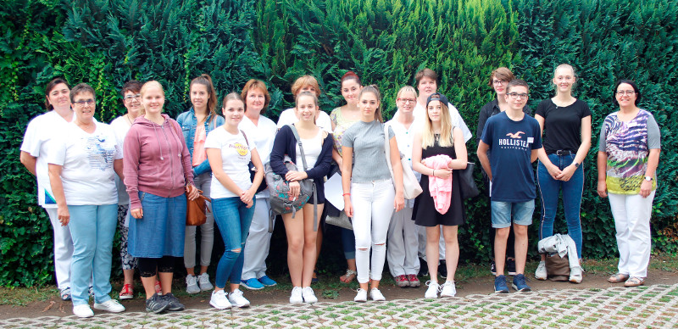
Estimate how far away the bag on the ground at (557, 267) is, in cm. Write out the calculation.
Edges: (557, 253), (557, 281)
Actual size ≈ 29.0 cm
Apparent size = 281 − 253 = 28 px
Focal length ≈ 540 px
Distance from the camera = focal length × actual size / apparent size = 540 × 29.0 / 28 = 559.3 cm
